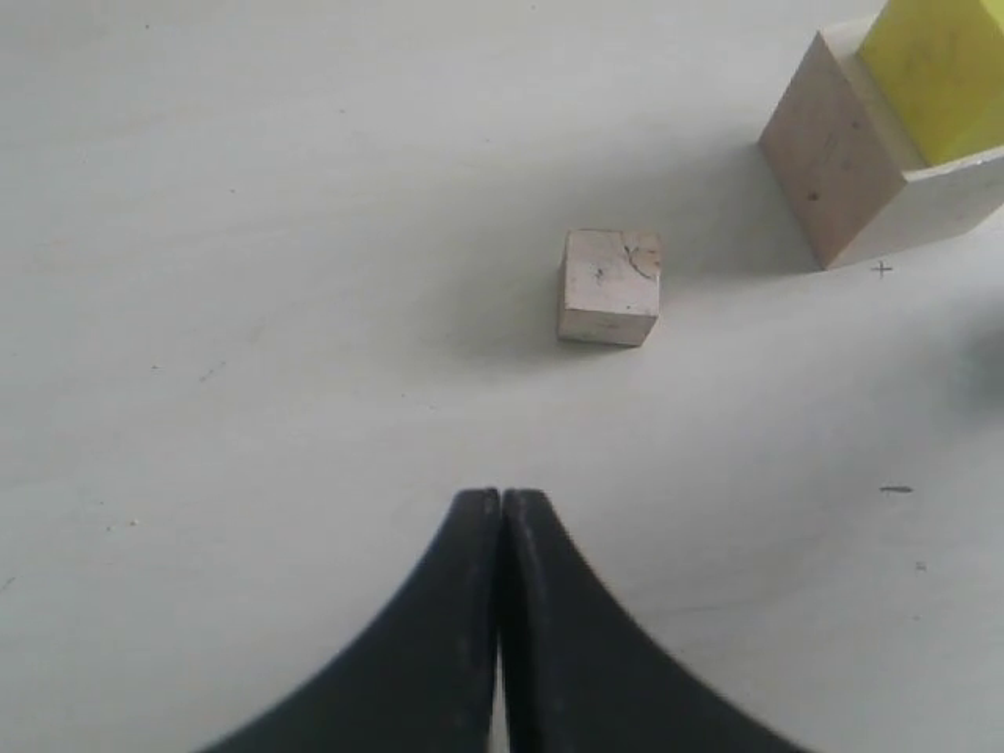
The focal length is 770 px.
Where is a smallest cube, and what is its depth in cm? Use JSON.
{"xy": [607, 305], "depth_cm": 32.3}
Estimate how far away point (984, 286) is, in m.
0.370
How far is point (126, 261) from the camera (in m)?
0.372
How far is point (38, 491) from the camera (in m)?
0.332
